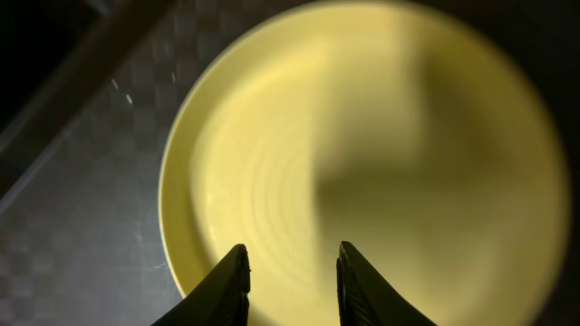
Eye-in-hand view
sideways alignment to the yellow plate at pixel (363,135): Right 4.1 centimeters
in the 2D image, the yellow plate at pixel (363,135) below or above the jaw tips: Above
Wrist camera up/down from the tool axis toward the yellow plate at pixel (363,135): Up
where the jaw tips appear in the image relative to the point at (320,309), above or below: Above
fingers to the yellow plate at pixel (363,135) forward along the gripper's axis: 7.8 centimeters
